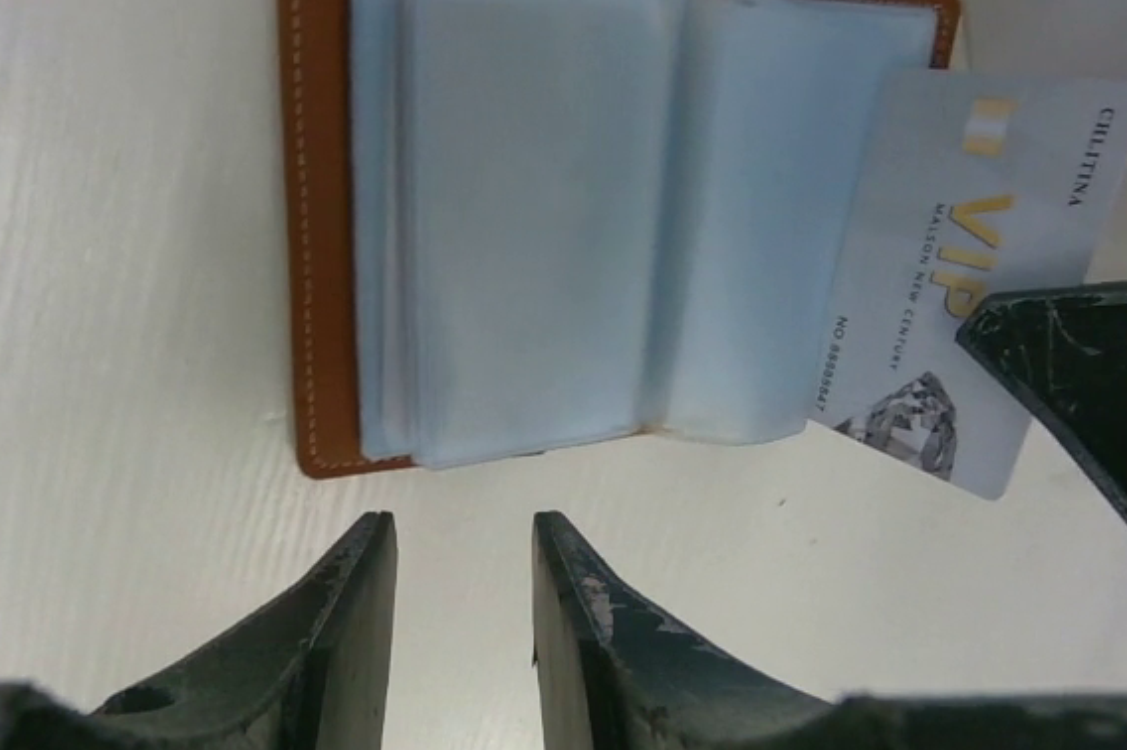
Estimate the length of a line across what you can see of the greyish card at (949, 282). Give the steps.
Real size ≈ 8.4 cm
Endpoints: (888, 453), (1023, 80)
Apparent size = √((1023 - 888)² + (453 - 80)²) = 397 px
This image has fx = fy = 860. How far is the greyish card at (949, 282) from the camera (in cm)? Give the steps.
Depth = focal length × real size / apparent size = 860 × 8.4 / 397 = 18.2 cm
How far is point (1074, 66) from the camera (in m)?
0.186
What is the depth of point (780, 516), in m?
0.241
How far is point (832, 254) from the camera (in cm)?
20.8
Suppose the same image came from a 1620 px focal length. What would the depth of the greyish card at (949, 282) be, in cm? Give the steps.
Depth = focal length × real size / apparent size = 1620 × 8.4 / 397 = 34.3 cm
